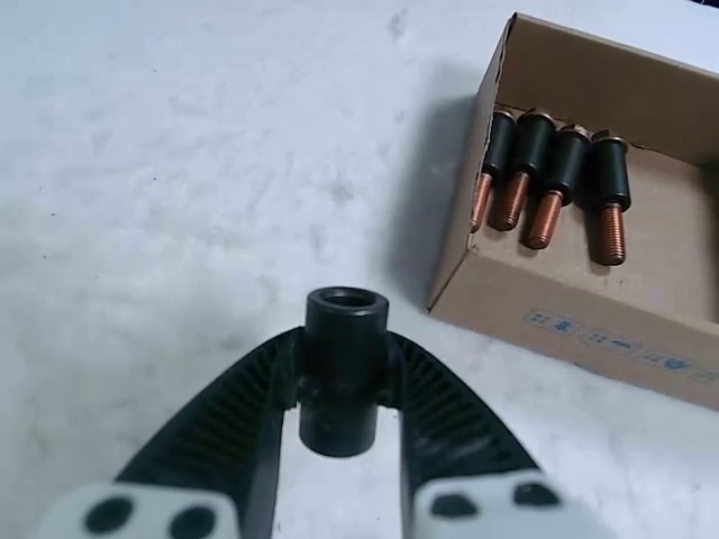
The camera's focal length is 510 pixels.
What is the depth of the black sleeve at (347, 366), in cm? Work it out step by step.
True size ≈ 4.4 cm
Opposite edges: (347, 288), (347, 456)
Apparent size = 456 − 288 = 168 px
Distance from the camera = focal length × true size / apparent size = 510 × 4.4 / 168 = 13.4 cm
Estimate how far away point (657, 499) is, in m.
0.19
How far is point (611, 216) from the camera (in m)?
0.24
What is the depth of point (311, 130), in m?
0.26
